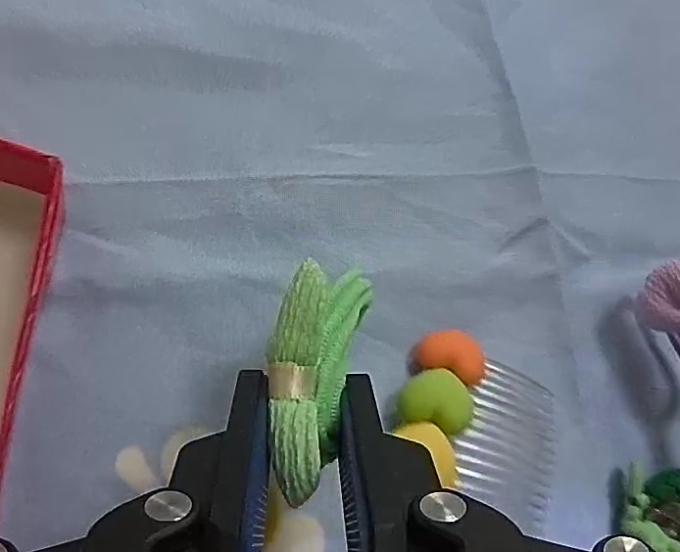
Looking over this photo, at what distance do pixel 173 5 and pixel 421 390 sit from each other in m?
0.138

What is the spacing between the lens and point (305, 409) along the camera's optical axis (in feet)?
0.381

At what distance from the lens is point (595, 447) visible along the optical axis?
18.0 centimetres

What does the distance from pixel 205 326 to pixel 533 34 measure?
182 millimetres

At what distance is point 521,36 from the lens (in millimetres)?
227

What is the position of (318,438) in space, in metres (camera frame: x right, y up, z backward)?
(-0.004, -0.032, -0.116)

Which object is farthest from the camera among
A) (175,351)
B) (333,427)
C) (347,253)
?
(347,253)

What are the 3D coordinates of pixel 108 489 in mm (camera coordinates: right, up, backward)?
(-53, -50, -127)

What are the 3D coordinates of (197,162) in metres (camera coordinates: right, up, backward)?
(-0.039, 0.031, -0.161)

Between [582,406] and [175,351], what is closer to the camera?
[175,351]

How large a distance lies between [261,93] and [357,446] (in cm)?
11.5

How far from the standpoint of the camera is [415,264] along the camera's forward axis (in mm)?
176

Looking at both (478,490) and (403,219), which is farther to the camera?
(403,219)

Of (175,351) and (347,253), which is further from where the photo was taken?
(347,253)

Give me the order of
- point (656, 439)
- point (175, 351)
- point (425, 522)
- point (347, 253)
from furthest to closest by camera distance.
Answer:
point (656, 439) > point (347, 253) > point (175, 351) > point (425, 522)

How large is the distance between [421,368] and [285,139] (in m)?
0.076

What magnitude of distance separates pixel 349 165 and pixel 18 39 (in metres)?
0.108

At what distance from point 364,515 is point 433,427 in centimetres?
6.8

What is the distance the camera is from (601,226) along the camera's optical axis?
211mm

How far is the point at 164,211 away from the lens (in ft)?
0.503

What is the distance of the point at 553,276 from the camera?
0.194m

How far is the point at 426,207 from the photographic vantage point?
0.184 m

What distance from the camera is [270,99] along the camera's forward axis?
175 mm
